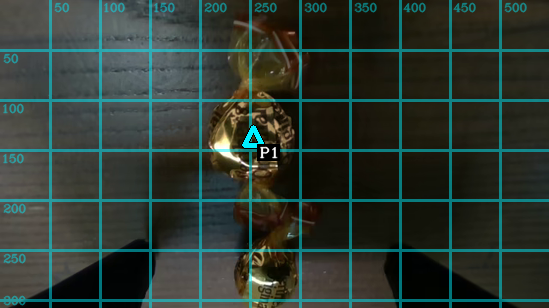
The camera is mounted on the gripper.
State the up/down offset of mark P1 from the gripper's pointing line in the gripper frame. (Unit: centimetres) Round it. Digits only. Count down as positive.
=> -5
